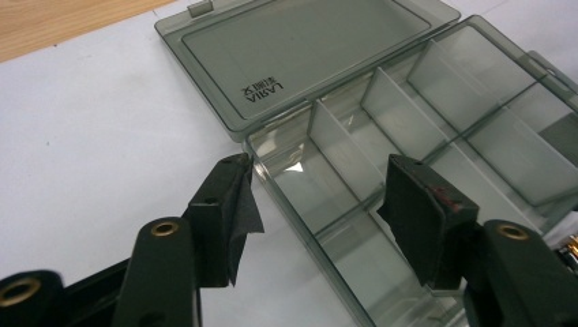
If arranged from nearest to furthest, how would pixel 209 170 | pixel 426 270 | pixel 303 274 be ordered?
1. pixel 426 270
2. pixel 303 274
3. pixel 209 170

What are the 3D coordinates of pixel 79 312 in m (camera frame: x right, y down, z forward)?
(-0.044, 0.031, 0.062)

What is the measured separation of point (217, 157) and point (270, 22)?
0.133m

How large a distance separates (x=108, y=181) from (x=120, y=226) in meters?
0.032

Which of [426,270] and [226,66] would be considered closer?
[426,270]

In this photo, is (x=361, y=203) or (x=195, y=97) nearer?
(x=361, y=203)

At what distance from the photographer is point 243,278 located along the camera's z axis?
0.168 metres

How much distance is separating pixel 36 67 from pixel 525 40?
0.409 metres

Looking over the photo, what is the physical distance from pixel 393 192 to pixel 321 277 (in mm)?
95

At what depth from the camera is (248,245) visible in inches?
6.93

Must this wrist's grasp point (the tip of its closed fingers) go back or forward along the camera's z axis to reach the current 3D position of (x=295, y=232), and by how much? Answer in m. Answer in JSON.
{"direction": "forward", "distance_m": 0.068}

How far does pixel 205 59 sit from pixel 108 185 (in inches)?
4.52

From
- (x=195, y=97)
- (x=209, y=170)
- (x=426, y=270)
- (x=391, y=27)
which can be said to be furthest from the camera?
(x=391, y=27)

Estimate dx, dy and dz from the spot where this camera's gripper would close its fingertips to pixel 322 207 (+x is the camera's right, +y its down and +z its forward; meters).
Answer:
(0.011, 0.020, 0.075)

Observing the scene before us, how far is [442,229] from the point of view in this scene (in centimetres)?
7.1

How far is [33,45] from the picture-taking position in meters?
0.243

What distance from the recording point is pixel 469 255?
2.77 inches

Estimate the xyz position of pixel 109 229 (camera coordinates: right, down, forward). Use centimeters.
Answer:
(-10.7, 3.9, 17.5)

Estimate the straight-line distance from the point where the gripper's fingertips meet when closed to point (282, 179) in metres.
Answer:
0.082

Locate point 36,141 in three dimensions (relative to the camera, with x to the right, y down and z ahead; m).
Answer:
(-0.169, -0.015, 0.195)

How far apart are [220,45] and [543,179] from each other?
24.2 cm

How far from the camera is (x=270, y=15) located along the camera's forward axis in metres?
0.257

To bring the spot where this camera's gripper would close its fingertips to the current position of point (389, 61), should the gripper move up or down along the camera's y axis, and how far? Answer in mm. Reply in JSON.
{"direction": "up", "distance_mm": 73}

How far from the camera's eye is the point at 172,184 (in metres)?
0.189

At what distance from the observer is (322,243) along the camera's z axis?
0.178 meters

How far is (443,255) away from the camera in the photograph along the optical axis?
0.239 ft

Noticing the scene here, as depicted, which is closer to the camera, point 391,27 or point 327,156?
point 327,156
